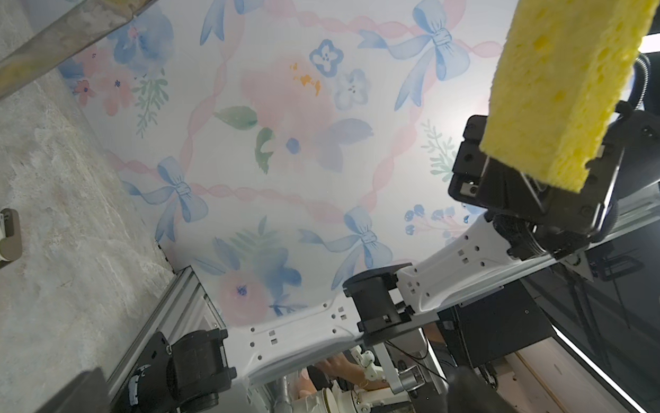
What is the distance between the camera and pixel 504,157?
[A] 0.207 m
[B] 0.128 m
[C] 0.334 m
[A]
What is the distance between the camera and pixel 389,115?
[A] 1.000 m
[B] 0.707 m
[B]
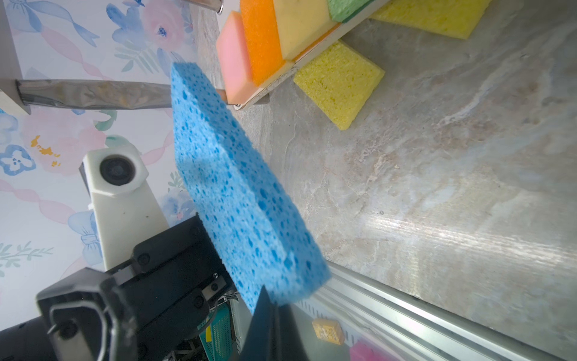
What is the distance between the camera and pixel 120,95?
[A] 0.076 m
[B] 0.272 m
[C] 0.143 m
[B]
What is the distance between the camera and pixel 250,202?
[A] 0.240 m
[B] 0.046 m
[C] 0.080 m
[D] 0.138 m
[C]
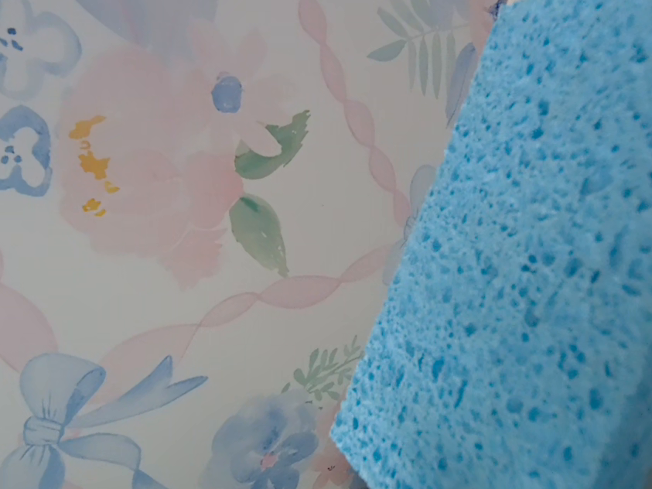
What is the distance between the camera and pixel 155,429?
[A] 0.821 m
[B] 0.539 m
[B]
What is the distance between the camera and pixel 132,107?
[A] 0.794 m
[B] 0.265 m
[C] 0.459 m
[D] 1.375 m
[C]
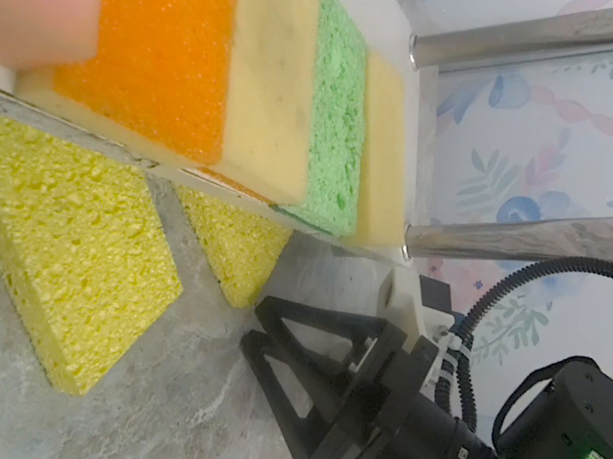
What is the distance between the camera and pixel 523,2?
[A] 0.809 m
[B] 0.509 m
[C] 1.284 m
[A]
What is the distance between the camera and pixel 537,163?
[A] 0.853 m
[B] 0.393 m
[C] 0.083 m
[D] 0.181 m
[A]
